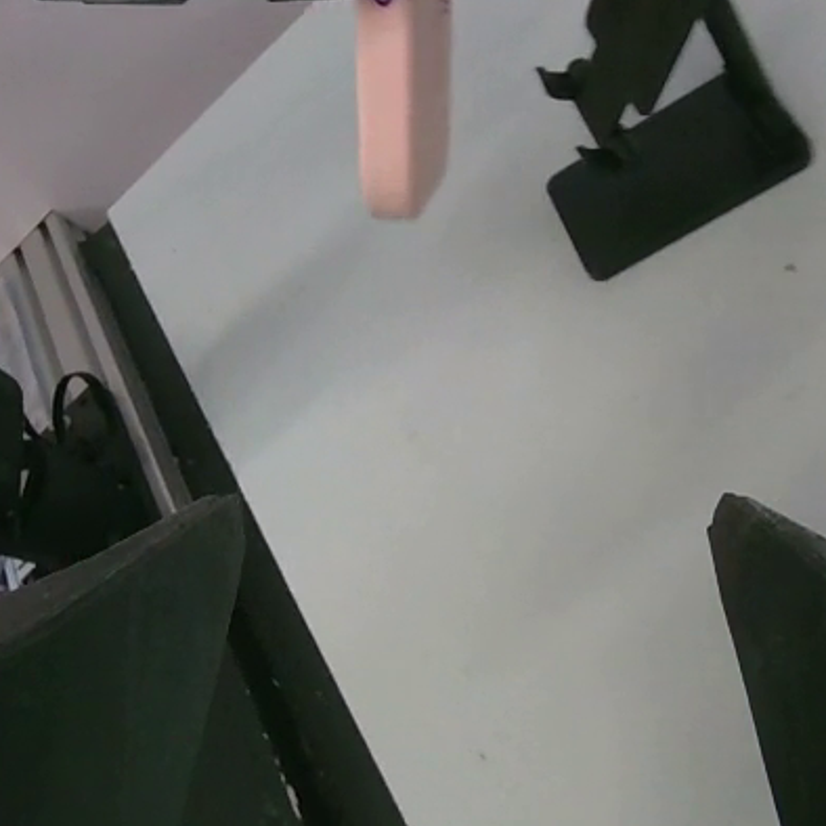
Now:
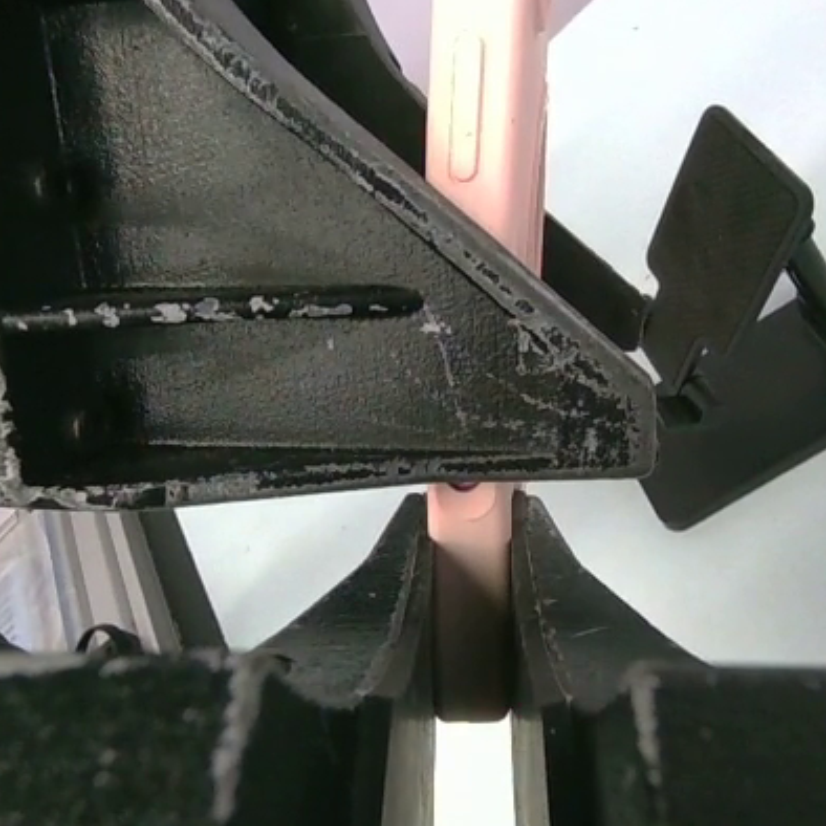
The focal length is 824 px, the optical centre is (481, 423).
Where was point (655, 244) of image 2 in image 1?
[594, 3]
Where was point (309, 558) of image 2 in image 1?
[268, 314]
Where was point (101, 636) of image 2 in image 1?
[78, 382]
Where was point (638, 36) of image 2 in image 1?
out of view
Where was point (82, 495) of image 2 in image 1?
moved
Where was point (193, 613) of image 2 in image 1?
[158, 365]
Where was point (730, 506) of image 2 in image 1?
[646, 259]
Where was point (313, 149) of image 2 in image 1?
out of view
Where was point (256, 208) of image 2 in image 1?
out of view
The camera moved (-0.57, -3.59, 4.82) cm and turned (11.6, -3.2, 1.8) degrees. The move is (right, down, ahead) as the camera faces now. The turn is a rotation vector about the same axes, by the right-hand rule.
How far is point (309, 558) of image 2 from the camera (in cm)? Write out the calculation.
Same point in image 1: (268, 314)
Lens distortion: small
Without the rotation = (268, 314) rotated by (-11.6, 3.2, -1.8) degrees = (317, 488)
Parallax in y = 488 - 558 = -70 px
Pixels from centre = 488 - 423 = 65 px
Depth = (focal length × move down - pixels from centre × move ahead) / parallax = (824 × (-3.59) - 65 × 4.82) / (-70) = (-2958.16 - 313.3) / (-70) = -3271.46 / (-70) = 46.7 cm
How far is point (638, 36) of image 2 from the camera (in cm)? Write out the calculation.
Same point in image 1: out of view, so can't triangulate
Depth ≈ 55.8 cm
